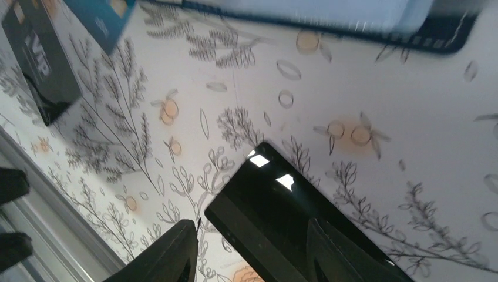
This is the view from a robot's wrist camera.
the black card at x=293, y=225 range from camera ... 109 millimeters.
fingertips to the floral cloth at x=411, y=135 ... 65 millimeters.
sideways move to the black card at x=293, y=225 ... 16 millimeters right.
